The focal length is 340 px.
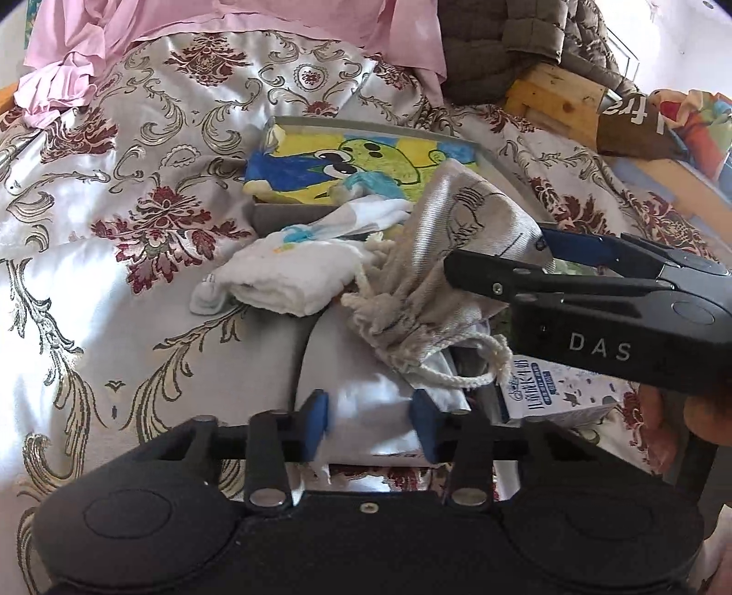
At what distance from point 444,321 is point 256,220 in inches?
8.44

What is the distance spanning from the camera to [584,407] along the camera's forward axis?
20.1cm

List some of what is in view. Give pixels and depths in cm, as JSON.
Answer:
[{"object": "folded white cloth", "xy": [283, 279], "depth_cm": 18.9}, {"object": "grey lid", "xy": [320, 348], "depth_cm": 17.9}]

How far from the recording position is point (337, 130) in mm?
486

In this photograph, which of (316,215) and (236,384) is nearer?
(236,384)

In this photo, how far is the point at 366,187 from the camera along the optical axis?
0.31 m

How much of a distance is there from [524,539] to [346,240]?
0.643 feet

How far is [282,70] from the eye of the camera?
0.50m

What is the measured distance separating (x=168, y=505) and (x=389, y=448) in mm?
120

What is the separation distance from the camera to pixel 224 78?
449 millimetres

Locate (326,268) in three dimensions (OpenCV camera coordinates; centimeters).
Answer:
(-2.2, -1.6, 19.0)

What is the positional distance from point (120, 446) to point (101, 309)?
93mm

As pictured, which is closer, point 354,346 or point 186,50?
point 354,346

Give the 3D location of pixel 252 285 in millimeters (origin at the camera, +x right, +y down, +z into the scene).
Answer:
(-69, -8, 202)

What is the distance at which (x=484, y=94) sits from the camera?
673 millimetres

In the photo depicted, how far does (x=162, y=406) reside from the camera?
16.2cm

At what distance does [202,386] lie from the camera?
0.580 feet

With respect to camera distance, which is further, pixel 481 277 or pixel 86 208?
pixel 86 208
